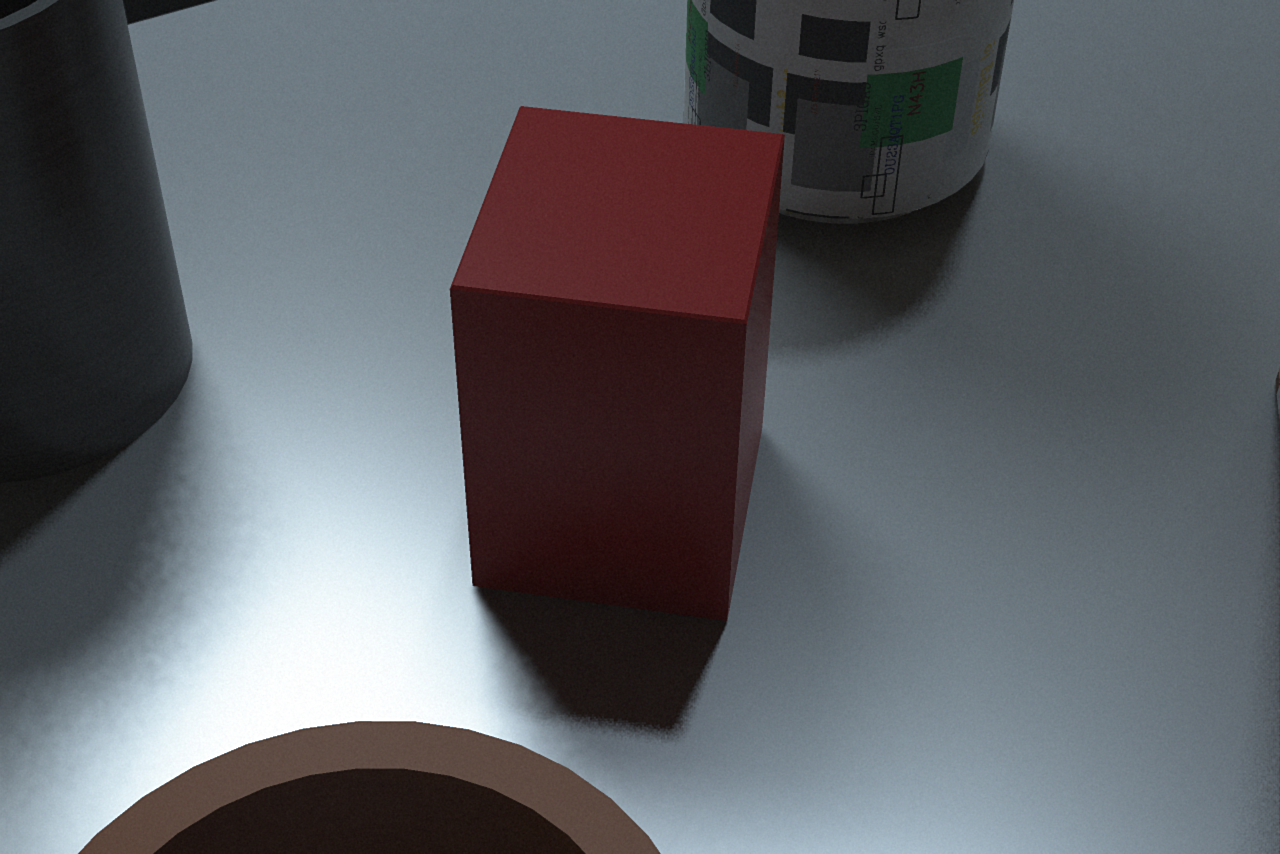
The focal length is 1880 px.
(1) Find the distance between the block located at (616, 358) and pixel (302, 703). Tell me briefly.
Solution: About 87 millimetres.
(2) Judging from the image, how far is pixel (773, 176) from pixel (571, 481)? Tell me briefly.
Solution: My estimate is 64 millimetres.
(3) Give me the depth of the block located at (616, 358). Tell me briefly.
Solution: The camera is 309 millimetres from the block located at (616, 358).
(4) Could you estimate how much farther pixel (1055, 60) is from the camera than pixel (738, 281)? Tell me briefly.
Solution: by 183 millimetres
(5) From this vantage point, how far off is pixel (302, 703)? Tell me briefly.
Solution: About 335 millimetres from the camera.
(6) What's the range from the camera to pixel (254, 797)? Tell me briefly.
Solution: Roughly 265 millimetres.
